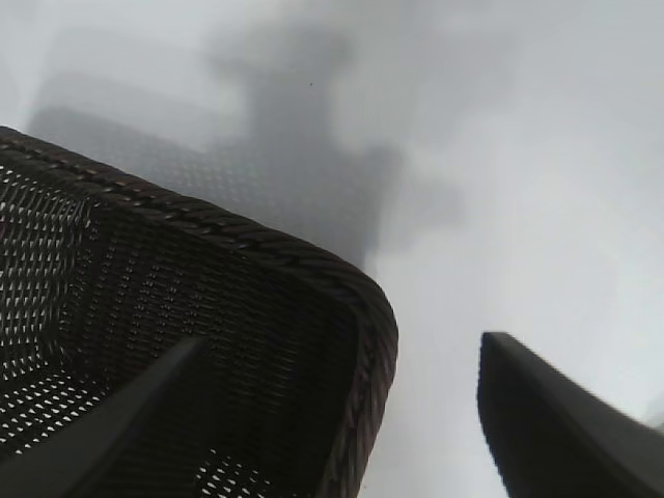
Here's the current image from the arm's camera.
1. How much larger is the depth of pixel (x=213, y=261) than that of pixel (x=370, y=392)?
Approximately 0.137 m.
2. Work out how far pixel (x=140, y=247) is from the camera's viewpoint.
Approximately 0.360 m.
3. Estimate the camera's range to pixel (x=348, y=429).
Approximately 0.211 m.
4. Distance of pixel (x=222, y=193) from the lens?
Approximately 0.349 m.
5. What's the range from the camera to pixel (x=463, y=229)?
Approximately 0.302 m.
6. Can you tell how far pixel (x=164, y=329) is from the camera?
Approximately 0.349 m.
